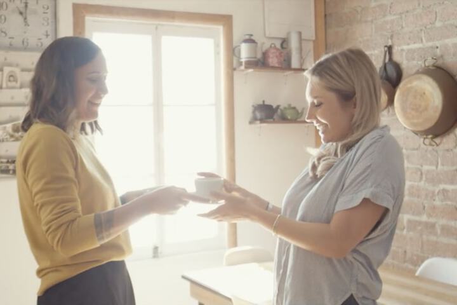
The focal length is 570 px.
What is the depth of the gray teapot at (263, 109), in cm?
394.1
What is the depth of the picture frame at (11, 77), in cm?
320.9
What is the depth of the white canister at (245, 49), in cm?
384.2
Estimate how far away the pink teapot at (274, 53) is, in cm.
396.7
